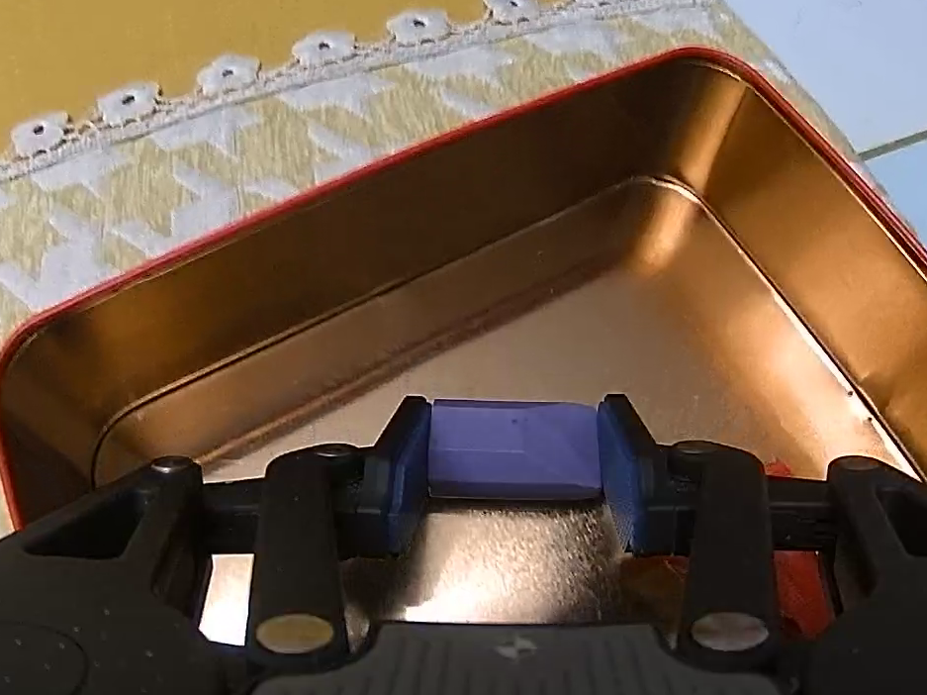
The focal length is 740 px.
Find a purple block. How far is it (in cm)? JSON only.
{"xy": [485, 446], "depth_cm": 14.3}
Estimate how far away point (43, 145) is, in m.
0.217
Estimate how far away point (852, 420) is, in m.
0.183
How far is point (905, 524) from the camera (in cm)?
8.3
